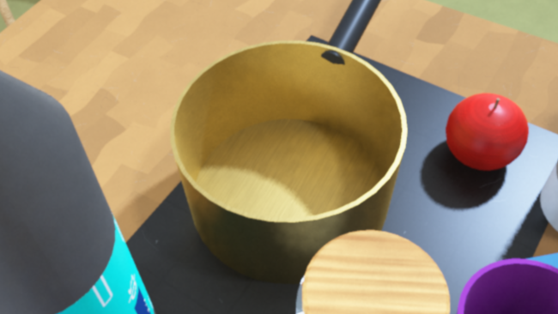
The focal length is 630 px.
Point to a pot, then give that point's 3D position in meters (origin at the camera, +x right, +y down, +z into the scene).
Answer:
(293, 141), at (0.012, -0.014, 0.560)

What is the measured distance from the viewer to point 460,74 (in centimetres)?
61.0

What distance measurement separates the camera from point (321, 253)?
0.34 metres

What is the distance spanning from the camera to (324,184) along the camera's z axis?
531 mm

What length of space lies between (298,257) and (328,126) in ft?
0.53

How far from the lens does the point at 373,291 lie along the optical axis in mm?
322

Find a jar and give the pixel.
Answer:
(372, 301)

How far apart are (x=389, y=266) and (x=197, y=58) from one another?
0.37 metres

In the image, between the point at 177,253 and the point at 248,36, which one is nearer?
the point at 177,253

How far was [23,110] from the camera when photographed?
0.814ft

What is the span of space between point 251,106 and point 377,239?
243 mm

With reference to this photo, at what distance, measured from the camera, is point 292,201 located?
1.711ft

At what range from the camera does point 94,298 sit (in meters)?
0.32

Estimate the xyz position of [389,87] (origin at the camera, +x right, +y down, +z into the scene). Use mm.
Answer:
(82, -52, 472)

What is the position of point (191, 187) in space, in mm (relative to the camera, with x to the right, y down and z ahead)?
(-60, 21, 428)

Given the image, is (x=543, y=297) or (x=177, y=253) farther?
(x=177, y=253)

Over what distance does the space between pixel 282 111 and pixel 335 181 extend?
0.08 m

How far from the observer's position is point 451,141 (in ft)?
1.71
